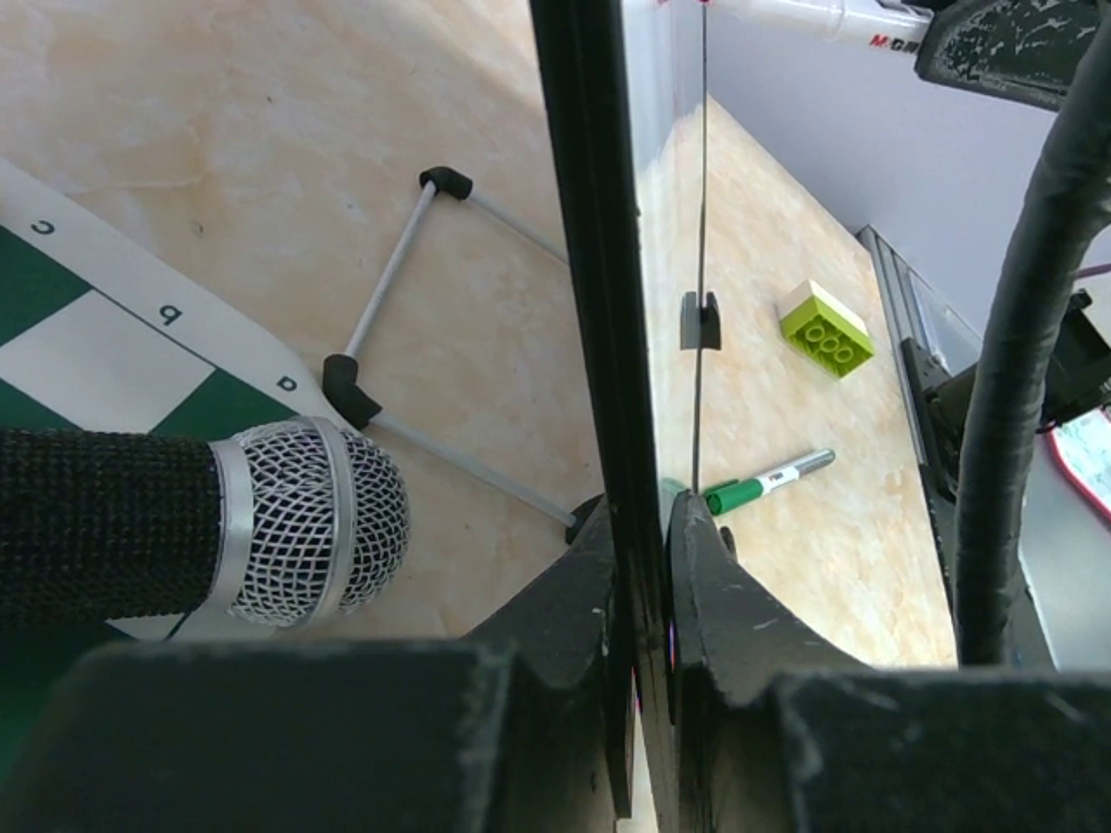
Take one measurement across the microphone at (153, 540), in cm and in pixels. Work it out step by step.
Physical size ≈ 3.7 cm
Edges: (152, 437), (155, 614)
Size in pixels = √((155 - 152)² + (614 - 437)²) = 177 px
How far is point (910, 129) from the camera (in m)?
0.797
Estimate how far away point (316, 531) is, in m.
0.165
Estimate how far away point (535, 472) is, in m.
0.289
